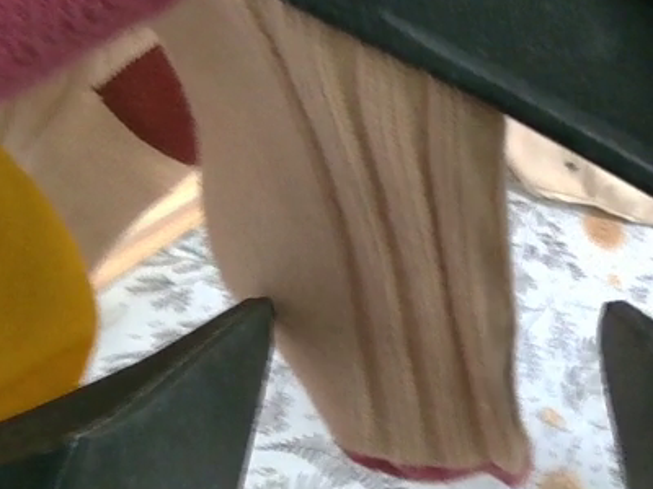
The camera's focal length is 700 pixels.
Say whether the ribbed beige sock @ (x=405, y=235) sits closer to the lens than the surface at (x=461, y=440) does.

yes

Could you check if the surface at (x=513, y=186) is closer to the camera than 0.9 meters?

yes

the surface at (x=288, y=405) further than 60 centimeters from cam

no

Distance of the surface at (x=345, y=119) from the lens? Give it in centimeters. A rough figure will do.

10 centimeters

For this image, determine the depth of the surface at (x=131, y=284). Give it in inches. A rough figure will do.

17 inches

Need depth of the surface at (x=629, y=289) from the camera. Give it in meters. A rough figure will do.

0.52 meters

